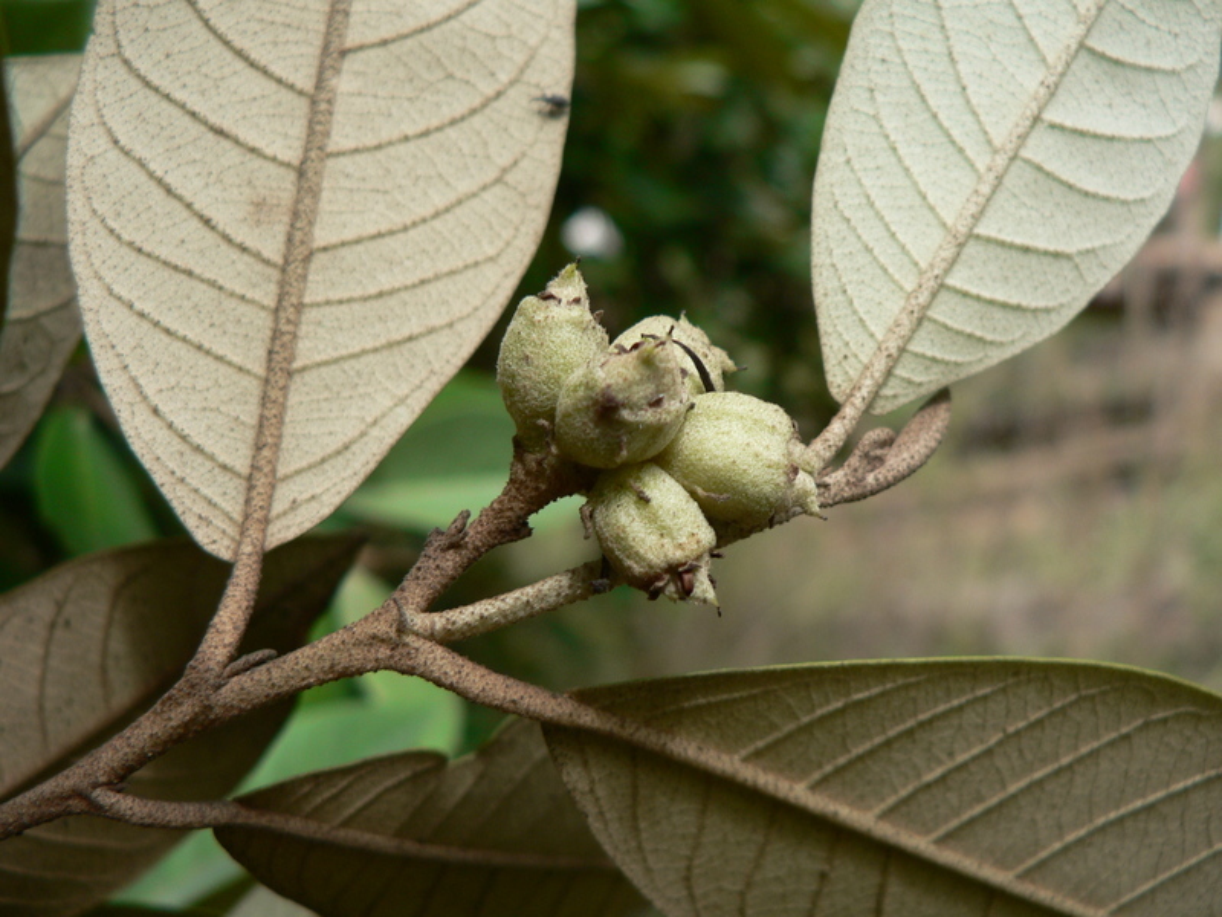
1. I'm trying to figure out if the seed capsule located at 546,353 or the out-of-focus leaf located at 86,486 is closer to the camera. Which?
the seed capsule
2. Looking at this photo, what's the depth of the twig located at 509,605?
approx. 88 mm
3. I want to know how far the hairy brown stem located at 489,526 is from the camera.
approx. 90 mm
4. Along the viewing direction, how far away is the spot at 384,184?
approx. 98 mm
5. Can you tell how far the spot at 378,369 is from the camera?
approx. 97 mm
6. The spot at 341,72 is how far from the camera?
approx. 97 mm
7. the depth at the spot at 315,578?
approx. 107 mm
